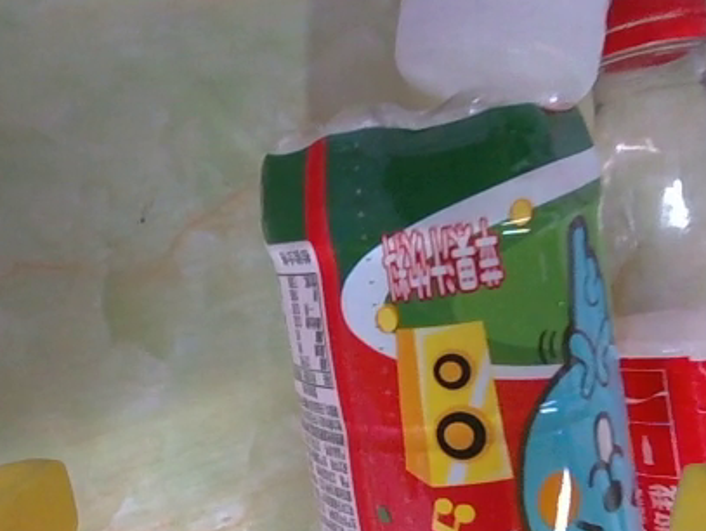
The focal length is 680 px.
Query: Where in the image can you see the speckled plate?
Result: No speckled plate in view, so I can't say.
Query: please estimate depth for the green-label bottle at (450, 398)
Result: around 0.103 m
